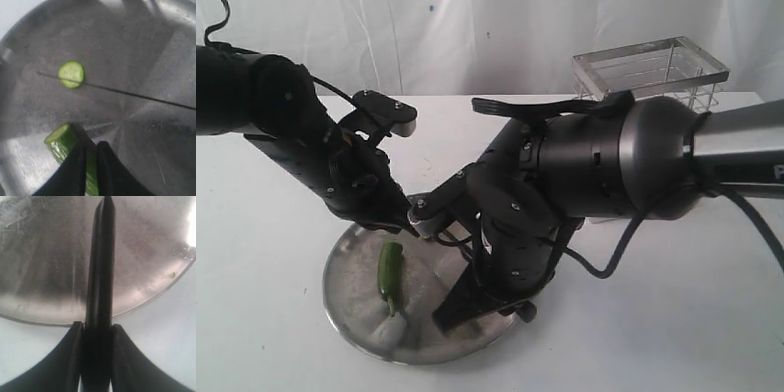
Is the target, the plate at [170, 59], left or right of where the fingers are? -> Right
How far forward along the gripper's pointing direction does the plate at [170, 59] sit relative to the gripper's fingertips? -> 10.6 cm
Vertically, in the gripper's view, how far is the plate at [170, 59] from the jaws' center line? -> 3.3 cm up
